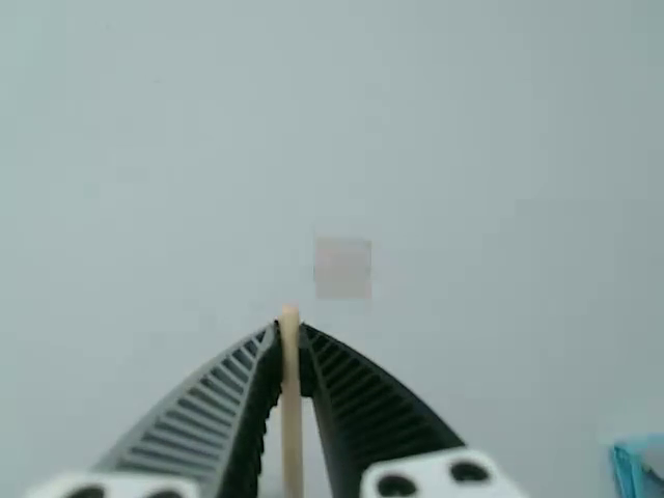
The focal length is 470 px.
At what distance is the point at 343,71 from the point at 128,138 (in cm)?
16.6

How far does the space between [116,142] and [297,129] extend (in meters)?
0.131

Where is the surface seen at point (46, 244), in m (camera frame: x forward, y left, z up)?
(0.339, 0.198, 0.000)

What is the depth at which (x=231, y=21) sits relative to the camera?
13.79 inches

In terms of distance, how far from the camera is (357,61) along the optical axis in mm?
357

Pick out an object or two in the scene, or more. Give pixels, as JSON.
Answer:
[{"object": "single chopstick", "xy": [291, 414]}]

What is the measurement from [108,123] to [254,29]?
0.127 metres

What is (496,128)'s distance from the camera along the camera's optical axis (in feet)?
1.247

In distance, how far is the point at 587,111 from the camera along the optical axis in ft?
1.268

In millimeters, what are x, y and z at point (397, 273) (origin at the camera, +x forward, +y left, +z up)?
(375, -60, -23)

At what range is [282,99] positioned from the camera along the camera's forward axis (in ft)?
1.160

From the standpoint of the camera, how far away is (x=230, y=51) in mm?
350

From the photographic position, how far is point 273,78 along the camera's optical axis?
353 millimetres

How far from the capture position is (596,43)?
386mm

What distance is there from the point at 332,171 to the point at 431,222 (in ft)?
0.298
